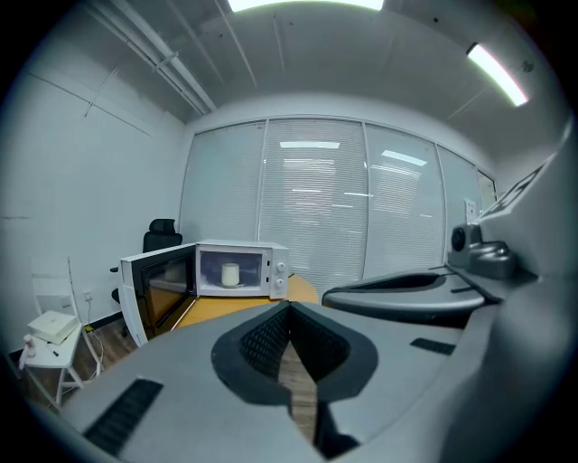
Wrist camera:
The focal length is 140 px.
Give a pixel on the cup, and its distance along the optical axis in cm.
(228, 273), 60.8 cm

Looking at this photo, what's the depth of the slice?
not found

